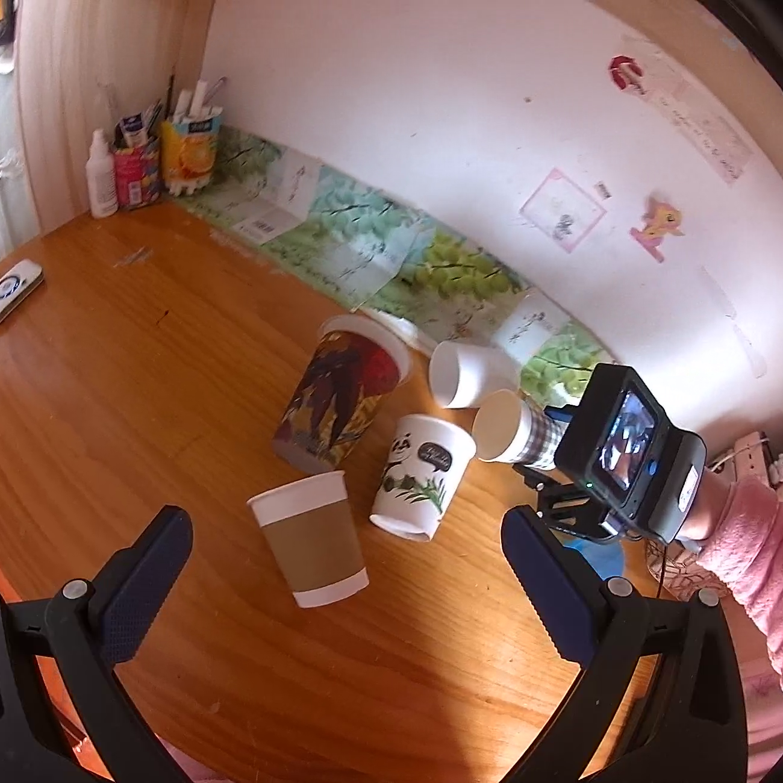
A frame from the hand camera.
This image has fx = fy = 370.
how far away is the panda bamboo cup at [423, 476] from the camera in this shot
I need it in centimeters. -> 26.5
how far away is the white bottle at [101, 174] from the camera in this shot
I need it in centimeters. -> 34.4
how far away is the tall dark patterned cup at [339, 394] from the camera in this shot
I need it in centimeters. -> 27.1
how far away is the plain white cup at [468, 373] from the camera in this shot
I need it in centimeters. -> 34.1
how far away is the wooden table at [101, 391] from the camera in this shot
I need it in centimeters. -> 28.5
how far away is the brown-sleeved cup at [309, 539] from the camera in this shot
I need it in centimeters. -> 22.0
